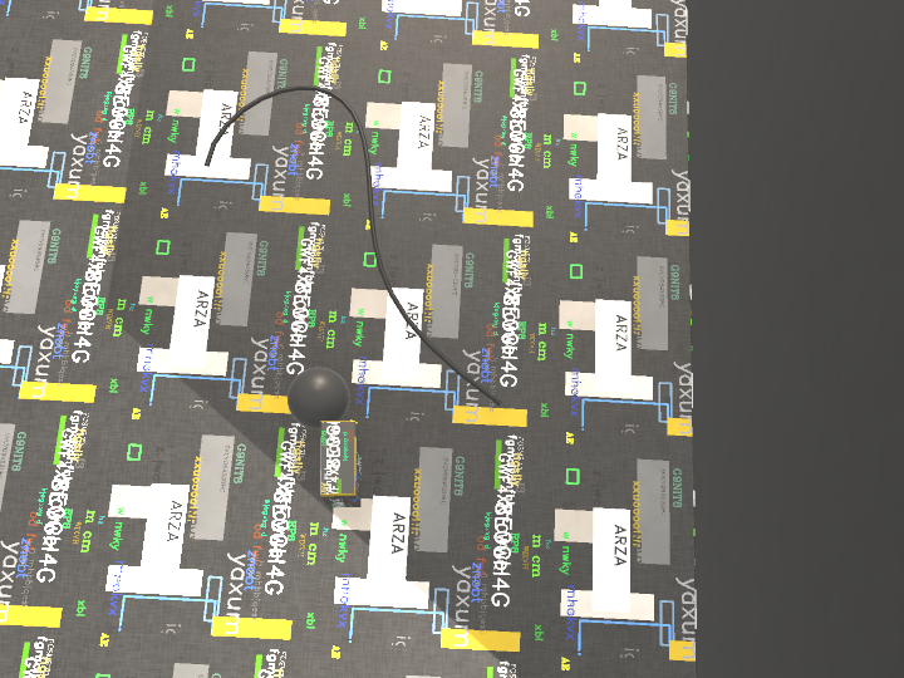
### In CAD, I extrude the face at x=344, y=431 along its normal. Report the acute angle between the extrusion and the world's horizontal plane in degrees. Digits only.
90

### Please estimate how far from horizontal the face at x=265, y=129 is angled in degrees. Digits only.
0

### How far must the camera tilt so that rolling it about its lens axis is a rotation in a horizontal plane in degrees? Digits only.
17

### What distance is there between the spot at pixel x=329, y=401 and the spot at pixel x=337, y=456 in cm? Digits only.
6

